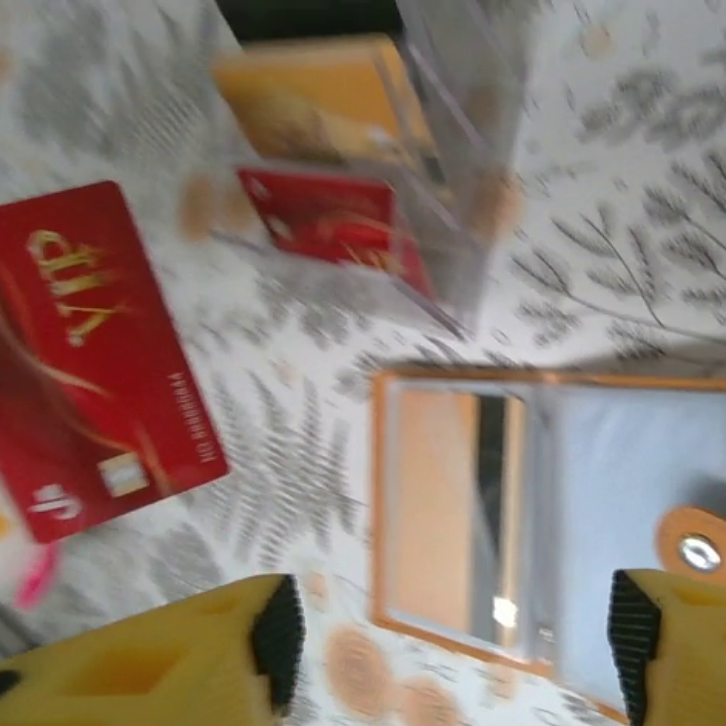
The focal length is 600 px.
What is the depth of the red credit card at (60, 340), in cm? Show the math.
True span: about 8.2 cm
Endpoints: (8, 205), (126, 511)
Apparent span = sqrt((126 - 8)^2 + (511 - 205)^2) = 328 px
Depth = focal length * true span / apparent span = 600 * 8.2 / 328 = 15.0 cm
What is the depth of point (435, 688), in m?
0.236
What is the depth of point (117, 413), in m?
0.157
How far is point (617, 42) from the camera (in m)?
0.189
